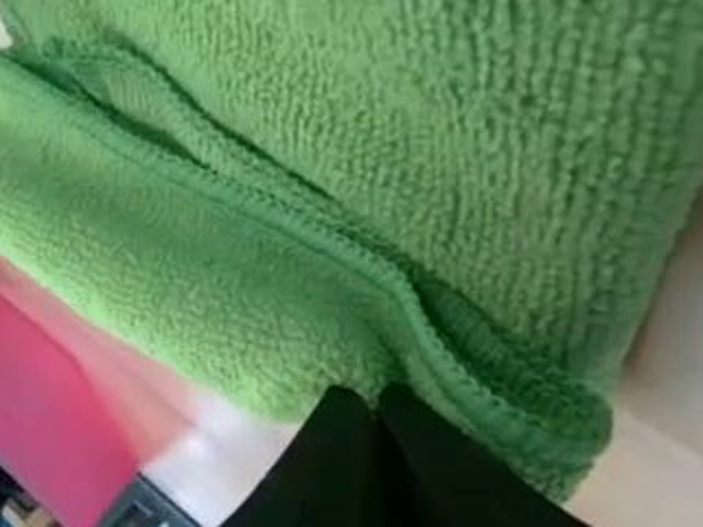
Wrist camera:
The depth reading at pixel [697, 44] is 7.3 cm.
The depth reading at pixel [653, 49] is 7.5 cm.
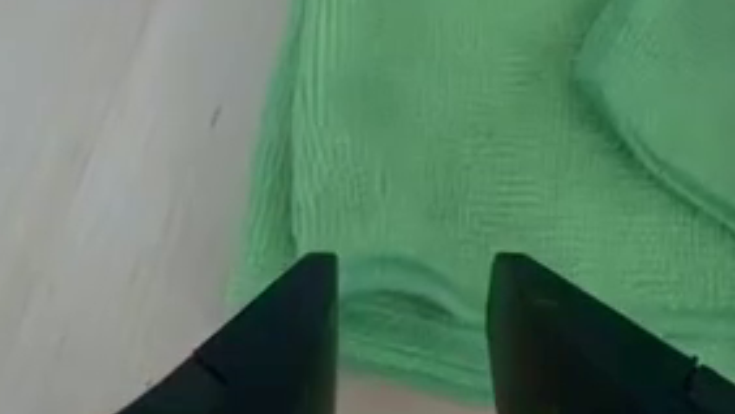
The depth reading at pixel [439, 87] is 18.0 cm.
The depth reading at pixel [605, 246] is 17.6 cm.
